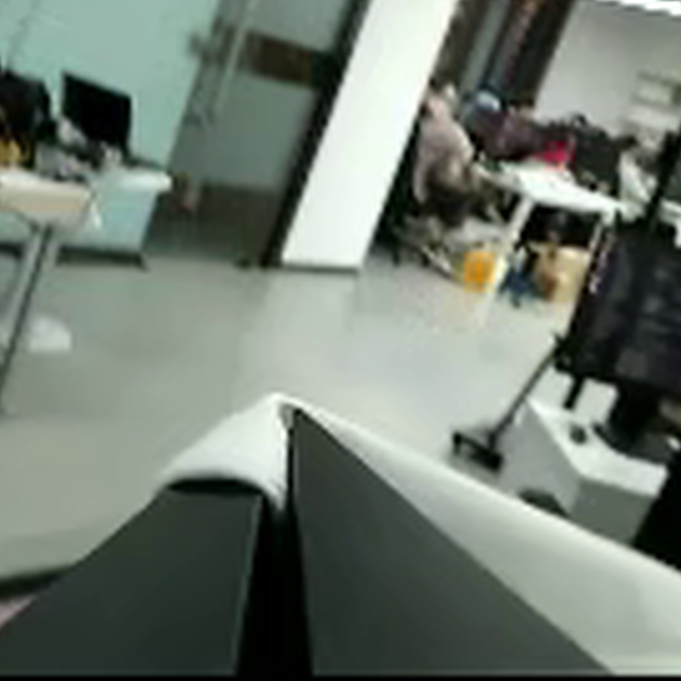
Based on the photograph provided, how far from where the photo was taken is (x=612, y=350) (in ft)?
7.079

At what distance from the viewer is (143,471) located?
296.5 cm

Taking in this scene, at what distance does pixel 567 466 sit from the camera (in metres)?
2.235

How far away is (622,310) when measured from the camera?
2135 mm

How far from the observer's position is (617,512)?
2.191 metres
